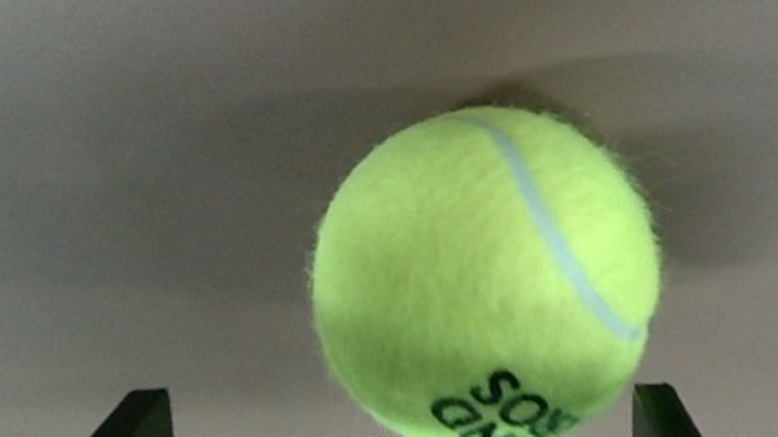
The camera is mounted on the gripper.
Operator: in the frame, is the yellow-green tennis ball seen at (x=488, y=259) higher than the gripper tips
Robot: yes
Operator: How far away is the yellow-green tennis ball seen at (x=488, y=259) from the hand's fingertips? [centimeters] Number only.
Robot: 5.1
